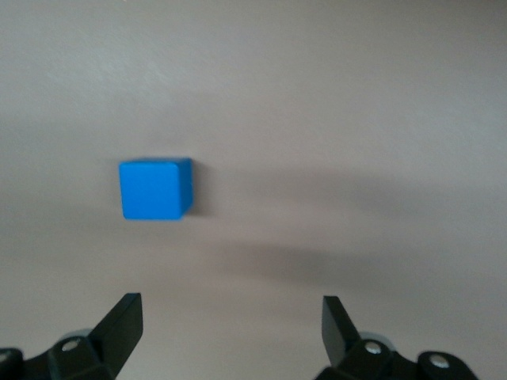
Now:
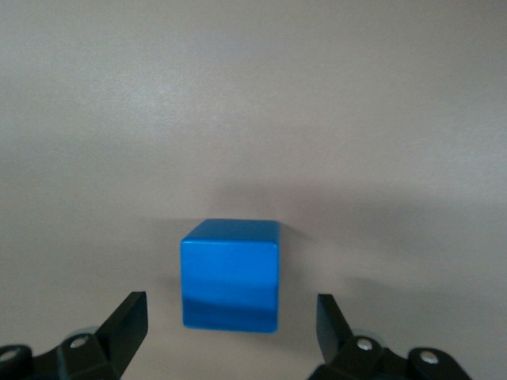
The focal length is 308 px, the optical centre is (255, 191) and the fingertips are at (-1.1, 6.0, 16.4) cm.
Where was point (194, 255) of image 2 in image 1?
[129, 175]
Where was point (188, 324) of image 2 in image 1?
[128, 218]
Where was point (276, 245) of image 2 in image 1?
[179, 166]
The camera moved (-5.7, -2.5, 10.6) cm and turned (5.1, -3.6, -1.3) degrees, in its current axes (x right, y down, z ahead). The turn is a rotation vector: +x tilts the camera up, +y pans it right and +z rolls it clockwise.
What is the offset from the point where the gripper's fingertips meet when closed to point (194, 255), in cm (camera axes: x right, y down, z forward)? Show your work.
In image 1: (129, 175)
Lens distortion: small
Corrected for the turn = (129, 175) rotated by (-5.1, 3.6, 1.3) degrees = (151, 200)
Disparity in y = 200 - 255 = -55 px
Pixels from centre = 200 - 191 = 9 px
Depth = (focal length × move down - pixels from centre × move ahead) / disparity = (308 × (-2.5) - 9 × 10.6) / (-55) = (-770 - 95.4) / (-55) = -865.4 / (-55) = 15.7 cm
Right of the camera = (x - centre x) × depth / focal length = (194 - 255) × 15.7 / 308 = -3.1 cm
Down from the camera = (y - centre y) × depth / focal length = (255 - 191) × 15.7 / 308 = 3.3 cm
Offset = (right, down, depth) - fingertips = (-3.1, 3.3, 15.7) - (-1.1, 6.0, 16.4) = (-2.0, -2.7, -0.7) cm
Is that point where the fingertips would close? no
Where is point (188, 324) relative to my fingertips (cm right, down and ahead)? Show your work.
In image 1: (128, 218)
Lens distortion: small
Corrected for the turn = (128, 218) rotated by (-5.1, 3.6, 1.3) degrees = (148, 242)
Disparity in y = 242 - 324 = -82 px
Pixels from centre = 242 - 191 = 51 px
Depth = (focal length × move down - pixels from centre × move ahead) / disparity = (308 × (-2.5) - 51 × 10.6) / (-82) = (-770 - 540.6) / (-82) = -1310.6 / (-82) = 16.0 cm
Right of the camera = (x - centre x) × depth / focal length = (188 - 255) × 16.0 / 308 = -3.5 cm
Down from the camera = (y - centre y) × depth / focal length = (324 - 191) × 16.0 / 308 = 6.9 cm
Offset = (right, down, depth) - fingertips = (-3.5, 6.9, 16.0) - (-1.1, 6.0, 16.4) = (-2.4, 0.9, -0.4) cm
Is that point where the fingertips would close? maybe
